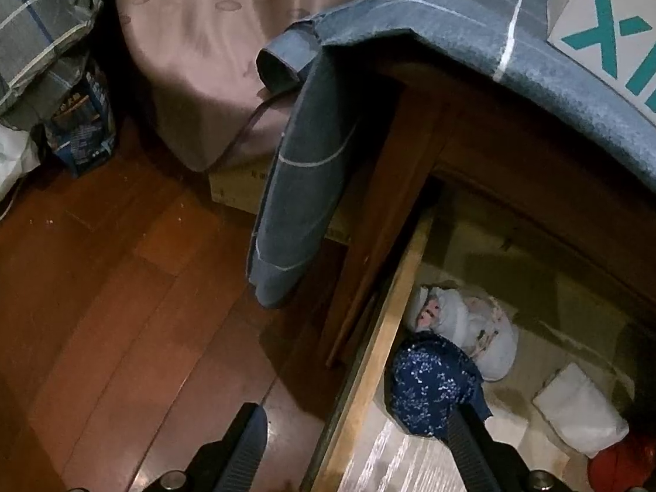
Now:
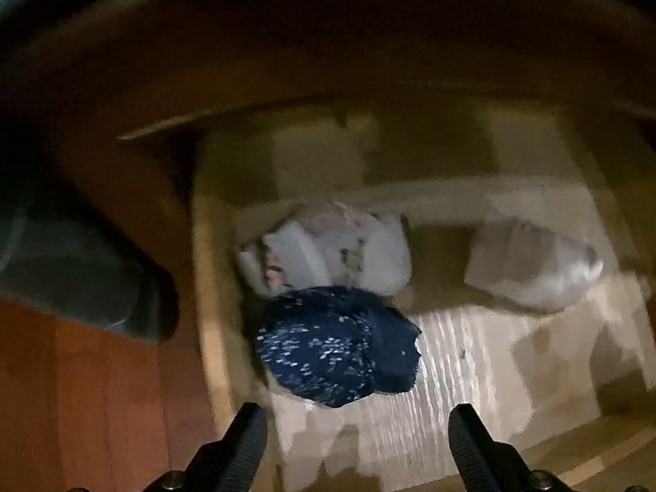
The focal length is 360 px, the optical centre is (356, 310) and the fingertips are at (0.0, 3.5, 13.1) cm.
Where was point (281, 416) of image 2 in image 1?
[364, 422]
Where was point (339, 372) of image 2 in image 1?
[439, 407]
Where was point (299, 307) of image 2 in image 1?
[442, 347]
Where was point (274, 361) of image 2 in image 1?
[409, 371]
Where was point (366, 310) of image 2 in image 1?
[476, 378]
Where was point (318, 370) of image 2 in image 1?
[431, 396]
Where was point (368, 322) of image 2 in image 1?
[473, 386]
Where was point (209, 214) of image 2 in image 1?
[421, 249]
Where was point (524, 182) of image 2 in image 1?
[597, 359]
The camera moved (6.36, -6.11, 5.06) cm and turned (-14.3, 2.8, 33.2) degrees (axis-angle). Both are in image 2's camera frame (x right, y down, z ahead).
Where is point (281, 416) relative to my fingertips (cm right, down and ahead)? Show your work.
Match in image 1: (364, 422)
Lens distortion: small
Corrected for the turn = (364, 422) rotated by (14.3, -2.8, -33.2) degrees = (380, 317)
Disparity in x = 380 - 281 = 99 px
Pixels from centre = 380 - 356 = 24 px
Depth = (focal length · move right - pixels from centre · move ahead) / disparity = (360 · 6.36 - 24 · 5.06) / 99 = (2289.6 - 121.44) / 99 = 2168.16 / 99 = 21.9 cm
Right of the camera ≈ -4.7 cm
Down from the camera ≈ 6.8 cm
Offset = (right, down, depth) - fingertips = (-4.7, 6.8, 21.9) - (0.0, 3.5, 13.1) = (-4.7, 3.3, 8.8) cm
Between the fingers? no
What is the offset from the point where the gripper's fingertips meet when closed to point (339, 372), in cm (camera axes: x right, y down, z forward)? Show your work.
Match in image 1: (439, 407)
Lens distortion: small
Corrected for the turn = (439, 407) rotated by (14.3, -2.8, -33.2) degrees = (433, 265)
Disparity in y = 265 - 372 = -107 px
Pixels from centre = 265 - 310 = -45 px
Depth = (focal length · move down - pixels from centre · move ahead) / disparity = (360 · (-6.11) - (-45) · 5.06) / (-107) = (-2199.6 - (-227.7)) / (-107) = -1971.9 / (-107) = 18.4 cm
Right of the camera = (x - centre x) · depth / focal length = (339 - 356) · 18.4 / 360 = -0.9 cm
Down from the camera = (y - centre y) · depth / focal length = (372 - 310) · 18.4 / 360 = 3.2 cm
Offset = (right, down, depth) - fingertips = (-0.9, 3.2, 18.4) - (0.0, 3.5, 13.1) = (-0.9, -0.3, 5.3) cm
Between the fingers? no
